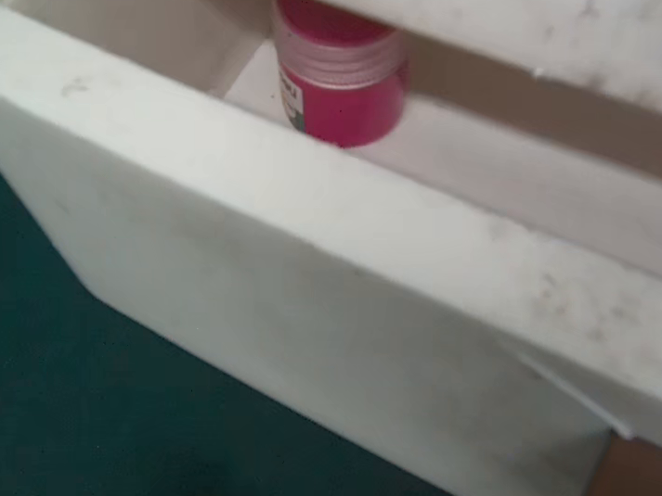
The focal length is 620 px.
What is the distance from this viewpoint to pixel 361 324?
0.291 feet

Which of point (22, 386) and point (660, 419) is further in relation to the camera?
point (22, 386)

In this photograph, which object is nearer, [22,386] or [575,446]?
[575,446]

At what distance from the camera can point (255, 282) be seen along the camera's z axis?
95 mm

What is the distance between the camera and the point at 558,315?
71 mm

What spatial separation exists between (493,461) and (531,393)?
0.031 metres

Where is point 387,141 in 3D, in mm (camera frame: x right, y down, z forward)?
(15, -27, 167)

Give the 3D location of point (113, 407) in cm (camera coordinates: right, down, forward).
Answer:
(-5.1, 3.4, 14.7)

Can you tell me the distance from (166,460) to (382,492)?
4.8 cm

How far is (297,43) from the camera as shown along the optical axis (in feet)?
0.440

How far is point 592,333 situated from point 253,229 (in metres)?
0.042

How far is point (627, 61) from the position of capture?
0.252ft

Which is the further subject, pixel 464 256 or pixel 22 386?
pixel 22 386

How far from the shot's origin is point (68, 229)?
0.121m

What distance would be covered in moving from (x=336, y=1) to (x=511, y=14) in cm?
2.6

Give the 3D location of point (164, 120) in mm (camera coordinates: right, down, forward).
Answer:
(-23, -16, 84)

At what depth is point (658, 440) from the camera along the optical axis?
0.073 metres

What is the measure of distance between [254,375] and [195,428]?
0.020 metres

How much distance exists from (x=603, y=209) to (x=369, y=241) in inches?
4.17

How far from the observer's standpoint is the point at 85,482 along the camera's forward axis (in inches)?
5.45

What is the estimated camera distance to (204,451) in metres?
0.142
